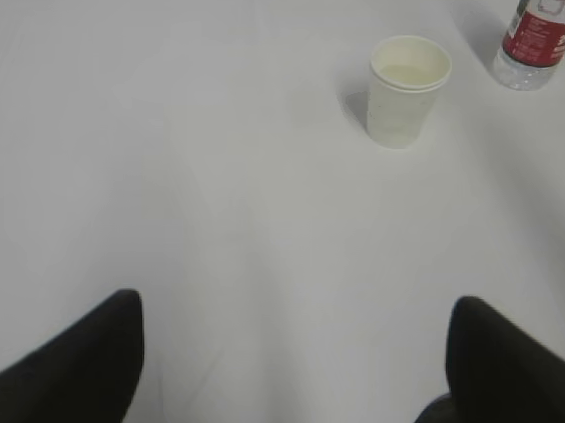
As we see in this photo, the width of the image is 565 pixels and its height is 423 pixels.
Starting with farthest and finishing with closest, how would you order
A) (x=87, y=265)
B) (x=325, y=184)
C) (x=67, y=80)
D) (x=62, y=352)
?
(x=67, y=80) → (x=325, y=184) → (x=87, y=265) → (x=62, y=352)

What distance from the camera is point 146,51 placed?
55.3 cm

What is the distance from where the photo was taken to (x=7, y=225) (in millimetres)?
412

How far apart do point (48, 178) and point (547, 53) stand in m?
0.48

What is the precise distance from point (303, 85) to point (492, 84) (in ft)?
0.67

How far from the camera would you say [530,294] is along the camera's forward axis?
37.6 cm

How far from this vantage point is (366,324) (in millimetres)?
362

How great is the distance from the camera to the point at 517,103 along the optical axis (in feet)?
1.65

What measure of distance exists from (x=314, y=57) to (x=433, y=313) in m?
0.32

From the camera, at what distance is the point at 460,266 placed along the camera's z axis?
39.0cm

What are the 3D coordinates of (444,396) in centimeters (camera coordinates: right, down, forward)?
(10.7, 12.2, 33.2)

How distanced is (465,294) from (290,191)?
16.5 cm

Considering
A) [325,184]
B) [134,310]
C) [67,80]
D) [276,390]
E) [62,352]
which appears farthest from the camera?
[67,80]

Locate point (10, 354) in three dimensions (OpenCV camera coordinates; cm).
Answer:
(-18.6, 9.8, 34.9)

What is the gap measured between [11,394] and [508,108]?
52.0 centimetres

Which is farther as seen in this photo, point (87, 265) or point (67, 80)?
point (67, 80)

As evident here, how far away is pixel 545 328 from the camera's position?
36.0 centimetres

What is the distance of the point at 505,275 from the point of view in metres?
0.39

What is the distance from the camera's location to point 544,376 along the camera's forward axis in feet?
0.28

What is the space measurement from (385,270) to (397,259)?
0.01 metres

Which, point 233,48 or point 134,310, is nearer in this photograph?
point 134,310

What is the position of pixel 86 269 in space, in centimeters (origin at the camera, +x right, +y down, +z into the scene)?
(-15.1, 4.4, 38.8)

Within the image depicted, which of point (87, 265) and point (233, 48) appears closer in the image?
point (87, 265)
